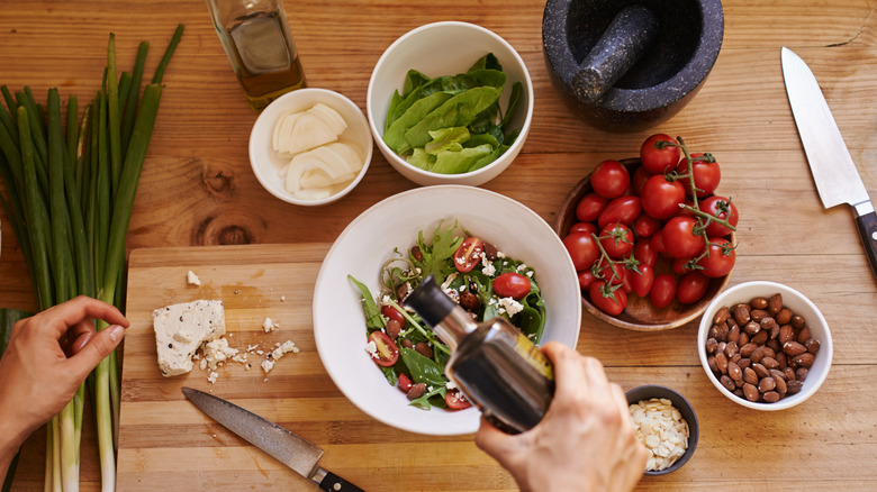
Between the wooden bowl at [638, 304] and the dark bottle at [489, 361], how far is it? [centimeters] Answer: 25.6
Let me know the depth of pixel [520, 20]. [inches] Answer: 36.1
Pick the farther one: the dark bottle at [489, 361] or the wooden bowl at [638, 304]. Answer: wooden bowl
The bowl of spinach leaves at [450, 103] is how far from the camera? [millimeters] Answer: 841
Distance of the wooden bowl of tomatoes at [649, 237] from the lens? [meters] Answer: 0.849
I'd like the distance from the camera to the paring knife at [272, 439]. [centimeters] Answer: 83.2
